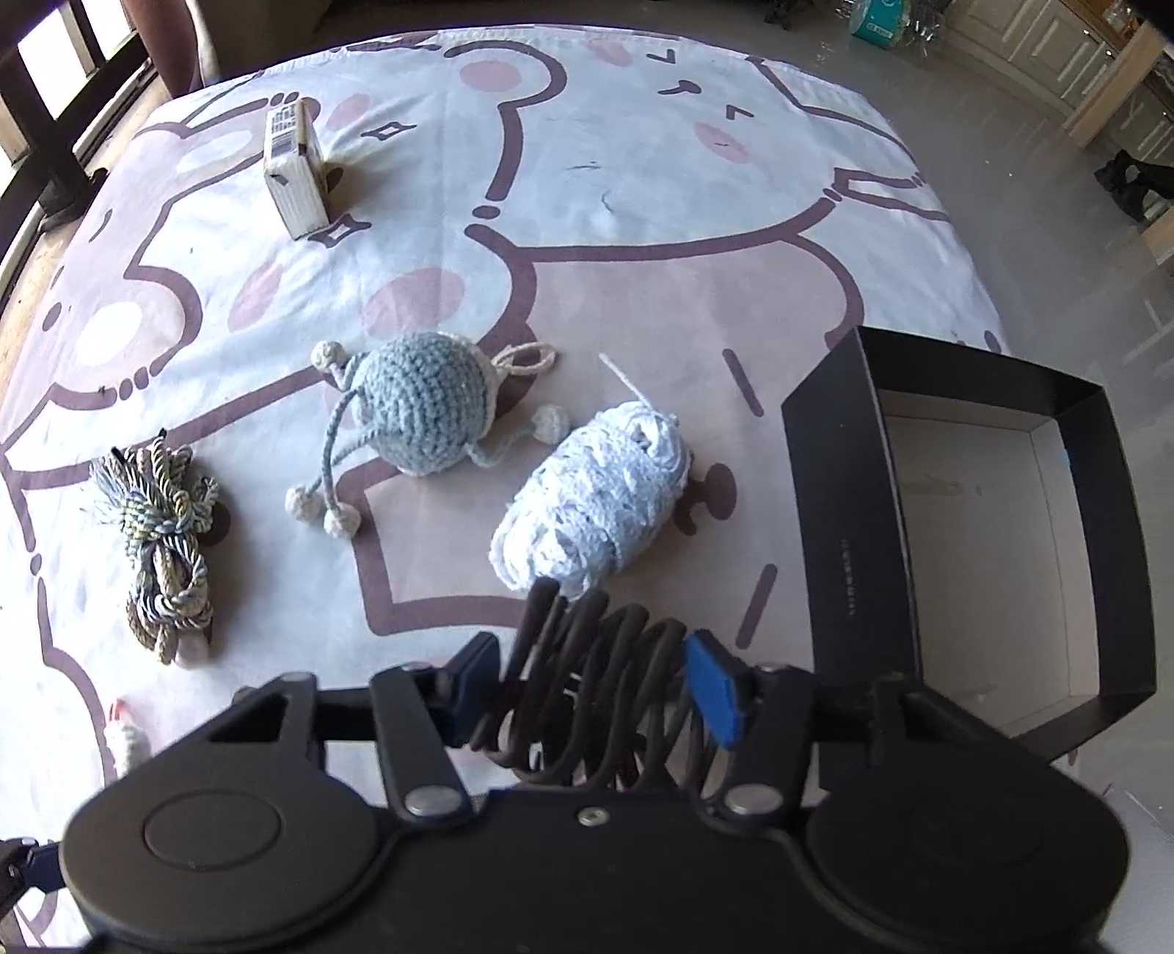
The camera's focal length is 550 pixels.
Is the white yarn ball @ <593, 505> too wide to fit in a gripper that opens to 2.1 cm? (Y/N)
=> Y.
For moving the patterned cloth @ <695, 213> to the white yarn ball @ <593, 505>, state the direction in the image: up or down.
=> Down.
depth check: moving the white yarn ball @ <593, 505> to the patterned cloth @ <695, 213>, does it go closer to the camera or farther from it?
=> Farther.
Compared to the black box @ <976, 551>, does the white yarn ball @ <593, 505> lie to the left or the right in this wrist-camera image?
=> Left.
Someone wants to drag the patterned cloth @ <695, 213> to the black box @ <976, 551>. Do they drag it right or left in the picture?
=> Right.
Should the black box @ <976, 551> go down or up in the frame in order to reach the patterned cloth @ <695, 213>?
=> Up.
